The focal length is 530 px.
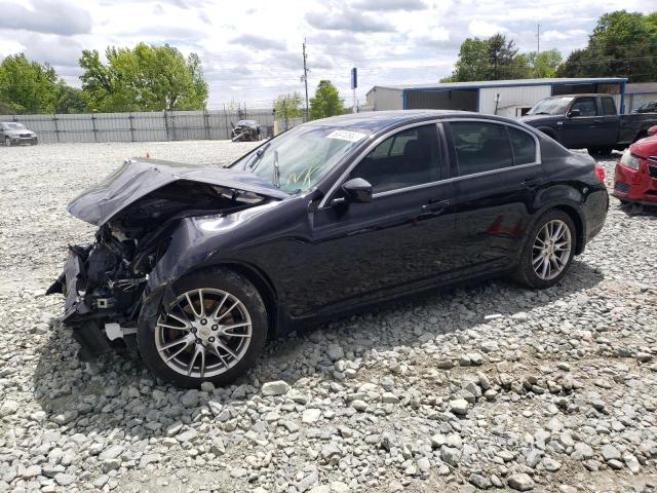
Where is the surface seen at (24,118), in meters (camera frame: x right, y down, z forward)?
(-24.98, -10.49, 43.62)

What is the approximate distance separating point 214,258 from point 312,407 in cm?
111

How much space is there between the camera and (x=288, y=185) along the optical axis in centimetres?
401

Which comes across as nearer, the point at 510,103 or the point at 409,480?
the point at 409,480

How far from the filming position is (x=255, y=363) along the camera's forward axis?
358 centimetres

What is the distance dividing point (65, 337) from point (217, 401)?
5.48ft

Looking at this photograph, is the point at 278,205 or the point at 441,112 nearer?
the point at 278,205

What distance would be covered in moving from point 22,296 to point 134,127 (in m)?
43.2

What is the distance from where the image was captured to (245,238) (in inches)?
135

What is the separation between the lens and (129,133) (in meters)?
45.0

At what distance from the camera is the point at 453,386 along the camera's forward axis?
136 inches

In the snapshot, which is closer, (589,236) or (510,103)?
(589,236)

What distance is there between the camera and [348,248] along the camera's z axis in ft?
12.6

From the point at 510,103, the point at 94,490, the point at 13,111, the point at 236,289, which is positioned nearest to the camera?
the point at 94,490

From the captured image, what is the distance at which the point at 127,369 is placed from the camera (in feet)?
12.2

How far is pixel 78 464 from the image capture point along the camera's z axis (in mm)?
2832

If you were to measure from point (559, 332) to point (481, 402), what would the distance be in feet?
4.11

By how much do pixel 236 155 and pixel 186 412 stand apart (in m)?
18.1

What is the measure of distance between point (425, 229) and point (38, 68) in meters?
78.0

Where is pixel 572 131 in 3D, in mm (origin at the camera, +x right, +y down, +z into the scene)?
(6370, -2991, 13891)

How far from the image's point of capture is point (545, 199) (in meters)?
4.80

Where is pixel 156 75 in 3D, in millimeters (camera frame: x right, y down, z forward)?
(-21386, -21258, 66125)

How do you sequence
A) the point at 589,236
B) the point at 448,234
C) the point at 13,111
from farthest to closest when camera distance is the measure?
the point at 13,111 > the point at 589,236 > the point at 448,234
